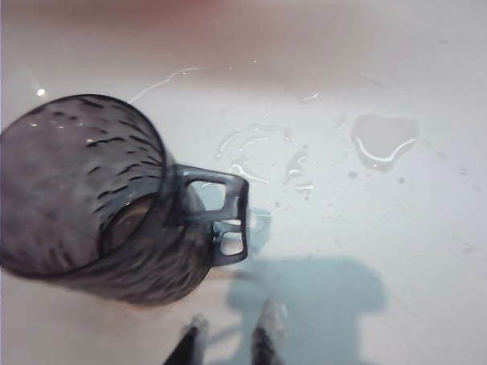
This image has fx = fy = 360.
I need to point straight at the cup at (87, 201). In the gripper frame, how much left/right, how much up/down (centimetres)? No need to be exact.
8 to the left; 2 down

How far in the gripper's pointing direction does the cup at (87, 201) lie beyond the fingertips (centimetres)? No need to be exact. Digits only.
10

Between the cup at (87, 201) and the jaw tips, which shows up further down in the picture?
the jaw tips

